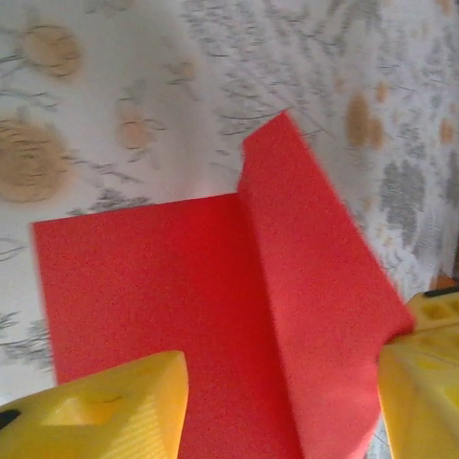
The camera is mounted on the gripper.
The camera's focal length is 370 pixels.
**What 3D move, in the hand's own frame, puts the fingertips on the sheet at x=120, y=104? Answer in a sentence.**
To bring the fingertips to the sheet at x=120, y=104, the gripper must move 64 mm to the left, 52 mm up and 86 mm forward.

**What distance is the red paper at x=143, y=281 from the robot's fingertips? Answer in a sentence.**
The red paper at x=143, y=281 sits 85 mm from the gripper's fingertips.

